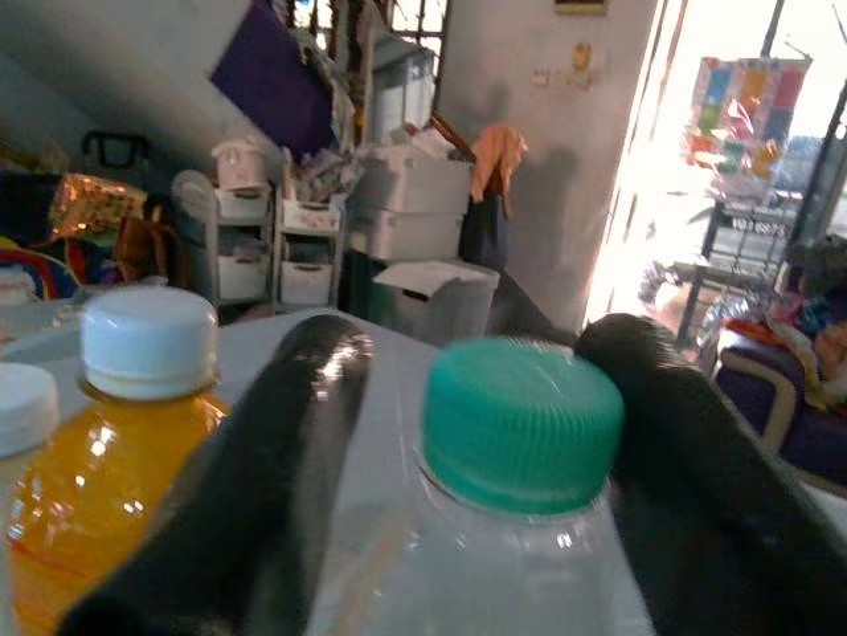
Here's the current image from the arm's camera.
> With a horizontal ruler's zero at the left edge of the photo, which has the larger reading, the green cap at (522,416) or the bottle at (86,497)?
the green cap
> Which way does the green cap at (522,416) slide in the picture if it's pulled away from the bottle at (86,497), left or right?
right
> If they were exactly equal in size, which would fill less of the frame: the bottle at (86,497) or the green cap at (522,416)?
the bottle
